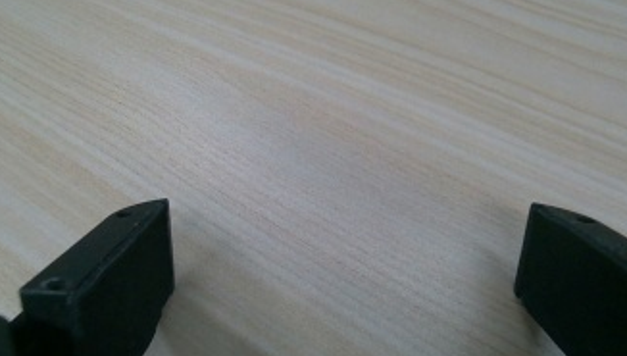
### Can you tell if the spot at (474, 47) is more than 0.32 meters away from the camera? Write 1 for yes and 0 for no.
0

### distance camera the spot at (162, 187)
0.117 meters.

### Tell me how far into the scene the spot at (210, 193) sits, measured from the camera.
0.117 meters.

### What's nearer the camera in this picture, the spot at (439, 297) or the spot at (0, 112)?
The spot at (439, 297).

### Give me the range from the camera to the spot at (524, 179).
0.121 meters.

### Report the depth value at the spot at (77, 77).
0.136 meters.

